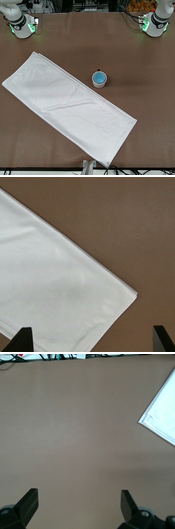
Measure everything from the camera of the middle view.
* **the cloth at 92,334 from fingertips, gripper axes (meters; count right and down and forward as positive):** (-0.03, +0.21, +0.38)
